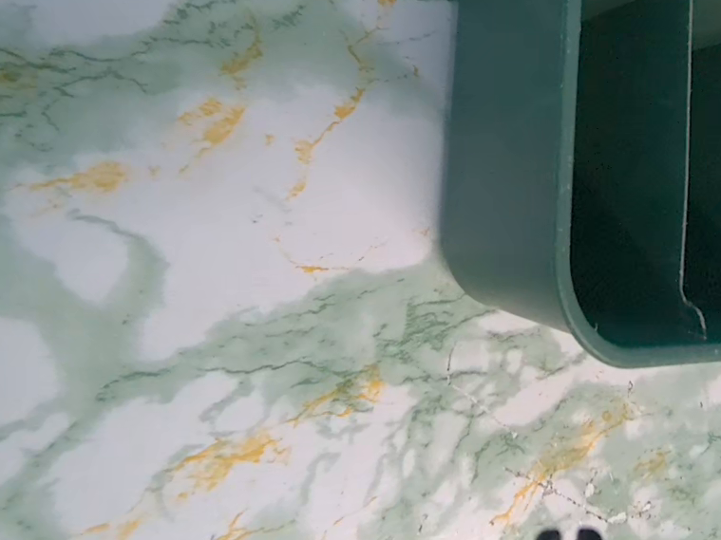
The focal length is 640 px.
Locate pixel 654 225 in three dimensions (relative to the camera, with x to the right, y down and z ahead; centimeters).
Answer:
(9.9, -1.4, 19.9)

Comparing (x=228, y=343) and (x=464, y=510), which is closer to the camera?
(x=228, y=343)

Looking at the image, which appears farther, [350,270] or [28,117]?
[350,270]

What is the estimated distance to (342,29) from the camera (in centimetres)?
21.8

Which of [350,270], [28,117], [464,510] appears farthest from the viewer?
[464,510]

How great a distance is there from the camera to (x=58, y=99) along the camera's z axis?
19.6cm

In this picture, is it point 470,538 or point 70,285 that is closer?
point 70,285

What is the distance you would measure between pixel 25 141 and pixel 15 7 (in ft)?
0.105

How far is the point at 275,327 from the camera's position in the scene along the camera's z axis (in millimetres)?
218

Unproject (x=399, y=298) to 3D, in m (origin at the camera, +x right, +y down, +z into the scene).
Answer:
(0.016, 0.008, 0.231)

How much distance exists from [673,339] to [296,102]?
13.7cm

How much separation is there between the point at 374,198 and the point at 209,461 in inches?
3.45

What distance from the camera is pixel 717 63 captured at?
0.778 ft

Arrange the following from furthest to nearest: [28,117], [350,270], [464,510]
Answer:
[464,510], [350,270], [28,117]

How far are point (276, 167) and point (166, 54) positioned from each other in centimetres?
4.2

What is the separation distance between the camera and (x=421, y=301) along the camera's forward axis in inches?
9.19

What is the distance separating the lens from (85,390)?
0.666 ft

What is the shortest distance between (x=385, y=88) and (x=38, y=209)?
0.101 m

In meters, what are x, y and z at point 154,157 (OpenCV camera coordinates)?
(-0.054, -0.031, 0.204)

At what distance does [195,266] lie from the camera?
8.25 inches

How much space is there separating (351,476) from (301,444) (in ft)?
0.067

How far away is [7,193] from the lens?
194 mm

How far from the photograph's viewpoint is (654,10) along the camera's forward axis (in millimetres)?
200
